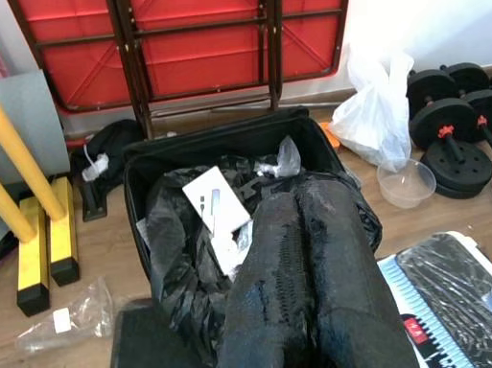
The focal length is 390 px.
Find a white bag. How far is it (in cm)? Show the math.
Location: (376, 114)
Endpoints: (342, 103), (409, 113)
Size in the image = √((409 − 342)² + (113 − 103)²) = 68 px
True size ≈ 21.1 cm
Depth = focal length × true size / size in the image = 390 × 21.1 / 68 = 121.0 cm
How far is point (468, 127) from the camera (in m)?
1.247
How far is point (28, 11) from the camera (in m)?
0.916
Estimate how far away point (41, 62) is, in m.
0.989
